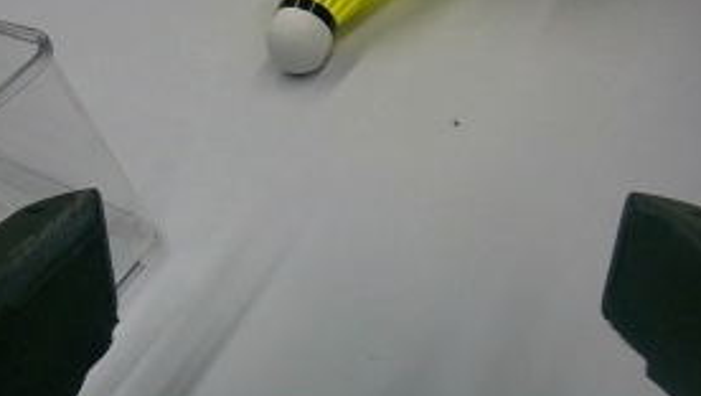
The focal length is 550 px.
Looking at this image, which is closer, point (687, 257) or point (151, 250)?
point (687, 257)

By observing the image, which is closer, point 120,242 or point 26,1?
point 120,242

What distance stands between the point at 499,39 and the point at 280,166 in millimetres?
108

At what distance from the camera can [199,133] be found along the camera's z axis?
8.74 inches

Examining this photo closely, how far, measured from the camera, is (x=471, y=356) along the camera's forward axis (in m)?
0.146

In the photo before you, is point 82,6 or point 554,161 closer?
point 554,161

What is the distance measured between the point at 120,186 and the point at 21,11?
22.1 cm

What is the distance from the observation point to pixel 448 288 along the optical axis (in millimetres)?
161

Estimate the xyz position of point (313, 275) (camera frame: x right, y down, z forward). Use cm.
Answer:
(-1.2, 2.4, 17.0)

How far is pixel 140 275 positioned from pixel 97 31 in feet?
0.555

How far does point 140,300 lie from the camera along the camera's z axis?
171 mm

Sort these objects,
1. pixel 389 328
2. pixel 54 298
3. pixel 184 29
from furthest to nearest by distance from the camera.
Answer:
pixel 184 29 > pixel 389 328 > pixel 54 298

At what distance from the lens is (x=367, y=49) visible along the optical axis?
245 mm

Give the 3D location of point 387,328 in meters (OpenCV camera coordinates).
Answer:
(0.010, 0.037, 0.154)

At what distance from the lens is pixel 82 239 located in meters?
0.082

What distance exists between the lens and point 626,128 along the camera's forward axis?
0.640 ft

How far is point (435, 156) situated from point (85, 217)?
13.5cm

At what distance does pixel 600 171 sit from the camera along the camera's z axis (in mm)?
184

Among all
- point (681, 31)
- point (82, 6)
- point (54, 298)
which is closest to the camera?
point (54, 298)

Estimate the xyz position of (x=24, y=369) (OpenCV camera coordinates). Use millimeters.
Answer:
(-42, 22, 66)

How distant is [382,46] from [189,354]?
0.154m

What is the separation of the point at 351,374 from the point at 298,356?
0.016 m

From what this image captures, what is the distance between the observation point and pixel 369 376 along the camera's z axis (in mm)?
146
